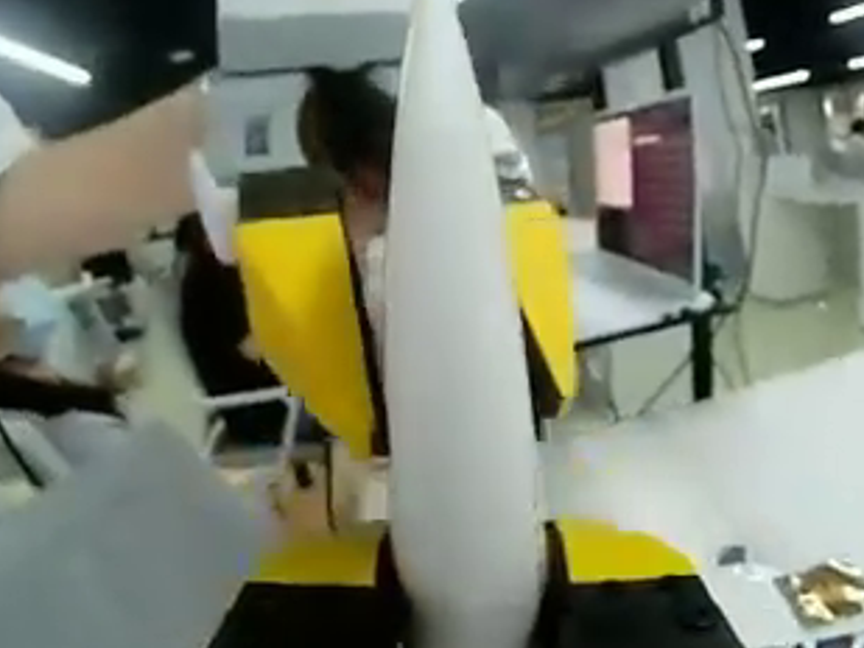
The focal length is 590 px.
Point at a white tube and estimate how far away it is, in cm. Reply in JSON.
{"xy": [468, 512], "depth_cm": 7.8}
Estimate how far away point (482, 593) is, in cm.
7.7
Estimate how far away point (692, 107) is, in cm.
62.4
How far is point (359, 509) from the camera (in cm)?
55.2
